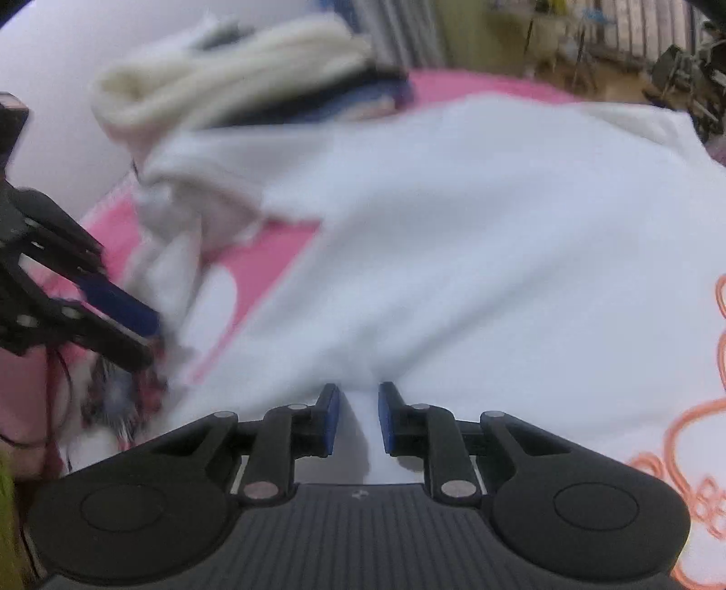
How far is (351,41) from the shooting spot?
22.1 centimetres

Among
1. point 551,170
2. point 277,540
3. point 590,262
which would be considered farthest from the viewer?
point 551,170

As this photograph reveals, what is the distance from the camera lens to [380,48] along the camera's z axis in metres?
1.094

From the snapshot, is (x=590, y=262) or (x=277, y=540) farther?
(x=590, y=262)

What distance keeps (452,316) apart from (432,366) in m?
0.020

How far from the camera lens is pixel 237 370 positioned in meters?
0.141

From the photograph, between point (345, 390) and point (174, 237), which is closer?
point (345, 390)

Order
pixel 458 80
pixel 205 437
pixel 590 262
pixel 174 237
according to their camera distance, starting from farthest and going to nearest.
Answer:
pixel 458 80
pixel 174 237
pixel 590 262
pixel 205 437

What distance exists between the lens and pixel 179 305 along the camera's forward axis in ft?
0.648

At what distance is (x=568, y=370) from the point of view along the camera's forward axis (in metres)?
0.100

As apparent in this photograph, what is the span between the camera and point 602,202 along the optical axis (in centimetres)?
12.6

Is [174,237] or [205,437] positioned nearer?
[205,437]

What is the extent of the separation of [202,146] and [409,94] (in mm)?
195

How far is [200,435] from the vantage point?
72 millimetres

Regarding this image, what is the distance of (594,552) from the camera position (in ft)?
0.105

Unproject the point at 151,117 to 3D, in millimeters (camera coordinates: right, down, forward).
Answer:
(-154, -142, 182)

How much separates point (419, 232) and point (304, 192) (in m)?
0.094

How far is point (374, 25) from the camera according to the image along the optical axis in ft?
3.313

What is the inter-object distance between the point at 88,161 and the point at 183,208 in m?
0.927

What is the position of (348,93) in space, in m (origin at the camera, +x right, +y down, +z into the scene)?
(-0.010, -0.177, 0.234)

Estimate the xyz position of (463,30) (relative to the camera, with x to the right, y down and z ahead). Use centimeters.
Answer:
(50.0, -137.1, 116.0)

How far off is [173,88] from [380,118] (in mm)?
170

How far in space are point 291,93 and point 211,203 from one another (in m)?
0.108
